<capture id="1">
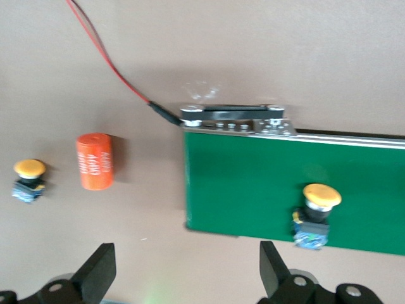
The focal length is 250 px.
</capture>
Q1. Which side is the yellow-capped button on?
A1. right

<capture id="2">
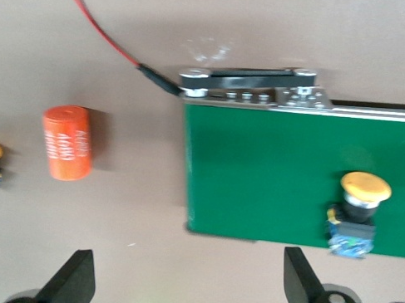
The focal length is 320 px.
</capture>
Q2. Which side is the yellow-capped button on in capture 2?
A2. right

